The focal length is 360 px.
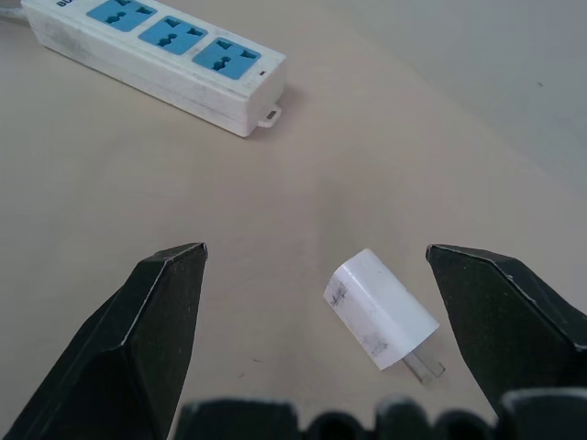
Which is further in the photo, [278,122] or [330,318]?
[278,122]

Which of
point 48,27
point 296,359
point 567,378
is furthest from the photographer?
point 48,27

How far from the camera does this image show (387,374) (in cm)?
18.3

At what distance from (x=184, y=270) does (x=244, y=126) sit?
17.3 cm

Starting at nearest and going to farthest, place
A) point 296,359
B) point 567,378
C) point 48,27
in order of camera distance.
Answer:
point 567,378, point 296,359, point 48,27

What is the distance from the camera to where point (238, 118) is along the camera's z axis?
237 millimetres

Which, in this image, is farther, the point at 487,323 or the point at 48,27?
the point at 48,27

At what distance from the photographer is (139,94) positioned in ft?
0.859

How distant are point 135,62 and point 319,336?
0.676ft

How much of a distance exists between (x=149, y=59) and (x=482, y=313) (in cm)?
23.2

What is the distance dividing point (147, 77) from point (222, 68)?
5.2 centimetres

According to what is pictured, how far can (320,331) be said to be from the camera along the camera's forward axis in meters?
0.187

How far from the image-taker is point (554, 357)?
0.197 ft

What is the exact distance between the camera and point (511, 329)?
69mm

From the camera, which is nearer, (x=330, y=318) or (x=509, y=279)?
(x=509, y=279)

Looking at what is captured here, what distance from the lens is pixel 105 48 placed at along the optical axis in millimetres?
236

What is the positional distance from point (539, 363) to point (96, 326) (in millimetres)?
77

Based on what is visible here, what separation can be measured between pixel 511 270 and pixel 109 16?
273mm

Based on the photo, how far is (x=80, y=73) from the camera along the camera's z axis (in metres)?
0.263

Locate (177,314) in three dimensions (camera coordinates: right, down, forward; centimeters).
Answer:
(-2.4, 2.1, 7.8)

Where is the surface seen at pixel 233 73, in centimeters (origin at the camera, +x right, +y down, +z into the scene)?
(-3.5, -9.2, 22.6)

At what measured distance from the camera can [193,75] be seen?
22.3 cm

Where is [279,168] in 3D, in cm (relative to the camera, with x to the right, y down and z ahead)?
(-0.6, -3.5, 24.7)
